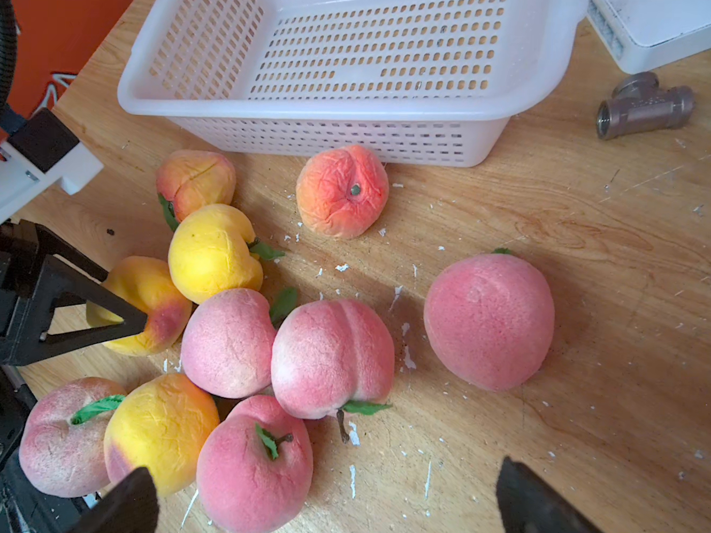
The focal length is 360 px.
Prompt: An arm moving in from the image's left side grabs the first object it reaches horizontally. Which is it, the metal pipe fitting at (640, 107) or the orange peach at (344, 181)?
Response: The orange peach.

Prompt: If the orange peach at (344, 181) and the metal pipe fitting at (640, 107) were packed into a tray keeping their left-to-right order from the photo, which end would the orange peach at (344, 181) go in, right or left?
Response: Left.

